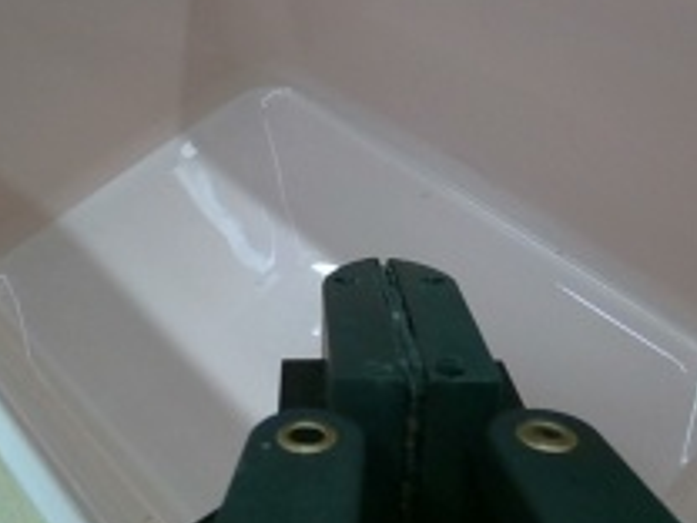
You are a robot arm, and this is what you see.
Give me the range from the camera to the point at (x=296, y=11).
10.4 inches
Okay, the point at (x=283, y=447) versus the point at (x=440, y=85): which one's closer to the camera?
the point at (x=283, y=447)
Could you check if the point at (x=464, y=326) is closer to the camera than 4.4 inches? True or false?
true
need distance the point at (x=85, y=72) to the point at (x=440, y=407)
7.9 inches
Pick the nearer of the point at (x=440, y=407) and the point at (x=85, y=72).
the point at (x=440, y=407)
Let me know the depth of the point at (x=624, y=467).
2.6 inches
Length of the straight line joining the point at (x=464, y=326) and the point at (x=440, y=85)?
6.5 inches
